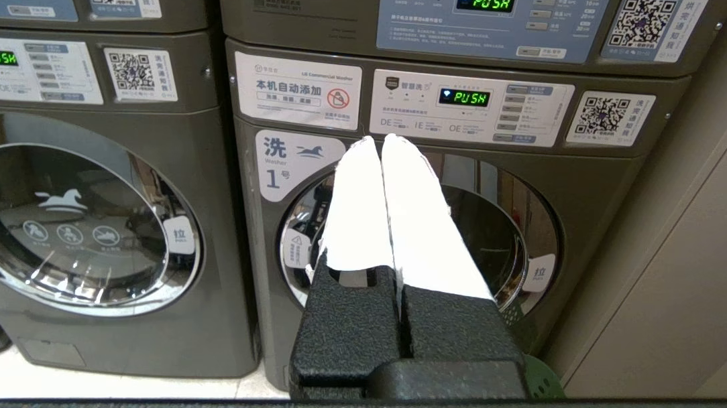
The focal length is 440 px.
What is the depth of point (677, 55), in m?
0.585
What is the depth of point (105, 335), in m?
1.105
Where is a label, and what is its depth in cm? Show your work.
Position in the image: (292, 92)
Edges: (237, 84), (359, 99)
Apparent span = sqrt((359 - 237)**2 + (99 - 84)**2) = 123 px
True span ~ 19.0 cm
Distance = focal length * true span / apparent span = 440 * 19.0 / 123 = 68.0 cm
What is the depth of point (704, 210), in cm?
72.0
